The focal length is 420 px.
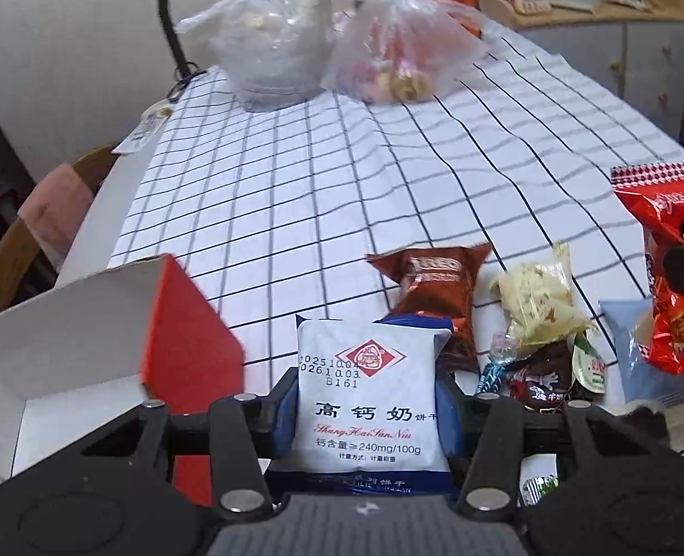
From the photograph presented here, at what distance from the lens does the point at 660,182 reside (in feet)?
0.478

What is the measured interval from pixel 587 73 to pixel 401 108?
20.49 inches

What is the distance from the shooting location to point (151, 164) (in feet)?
1.957

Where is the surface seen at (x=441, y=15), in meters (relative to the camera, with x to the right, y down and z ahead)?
(0.121, -0.330, 0.442)

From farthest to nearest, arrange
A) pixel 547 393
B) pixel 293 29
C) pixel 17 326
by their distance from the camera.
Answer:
1. pixel 293 29
2. pixel 17 326
3. pixel 547 393

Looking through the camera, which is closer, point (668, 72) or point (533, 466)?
point (533, 466)

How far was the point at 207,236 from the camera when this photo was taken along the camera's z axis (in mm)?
435

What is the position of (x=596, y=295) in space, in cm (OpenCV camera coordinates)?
(18.5, 1.3, 26.5)

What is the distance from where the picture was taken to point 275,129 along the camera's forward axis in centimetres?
57.0

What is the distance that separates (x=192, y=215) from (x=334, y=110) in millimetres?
246

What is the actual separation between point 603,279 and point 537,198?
10.4 cm

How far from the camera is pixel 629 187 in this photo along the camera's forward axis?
0.497 feet

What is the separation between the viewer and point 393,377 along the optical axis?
0.140m

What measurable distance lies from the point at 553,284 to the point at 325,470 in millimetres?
179

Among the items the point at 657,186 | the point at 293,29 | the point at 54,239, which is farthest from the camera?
the point at 54,239

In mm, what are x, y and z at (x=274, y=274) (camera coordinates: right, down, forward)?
(-60, -3, 367)

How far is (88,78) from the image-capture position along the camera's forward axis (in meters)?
0.838

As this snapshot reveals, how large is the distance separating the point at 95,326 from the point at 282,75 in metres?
0.470

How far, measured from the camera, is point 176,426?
0.303 ft

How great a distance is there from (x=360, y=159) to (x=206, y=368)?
11.64 inches

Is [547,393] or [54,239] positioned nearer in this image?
[547,393]

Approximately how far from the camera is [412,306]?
246 mm
